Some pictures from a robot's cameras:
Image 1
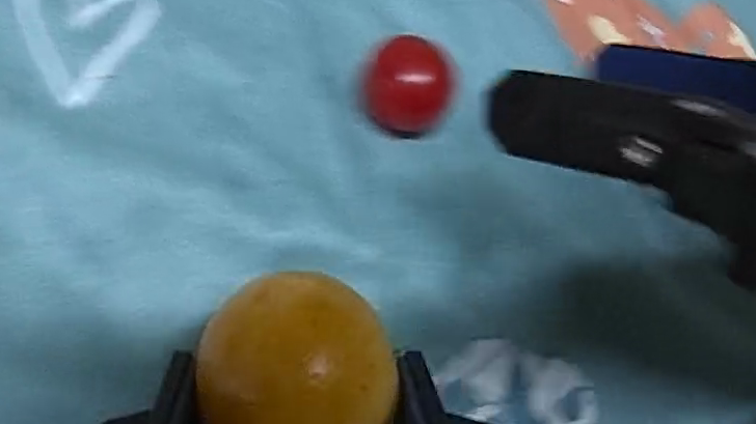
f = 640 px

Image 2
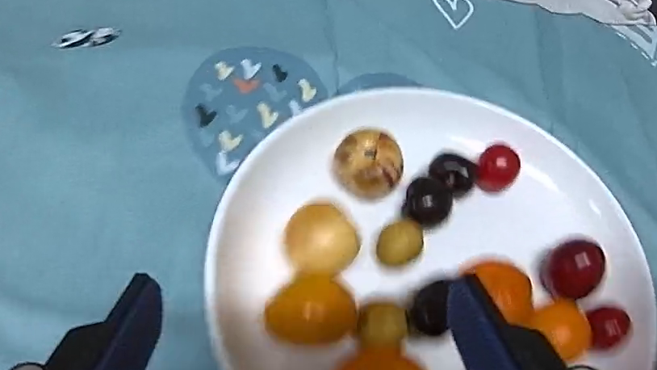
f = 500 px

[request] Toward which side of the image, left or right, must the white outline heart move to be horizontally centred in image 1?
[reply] right
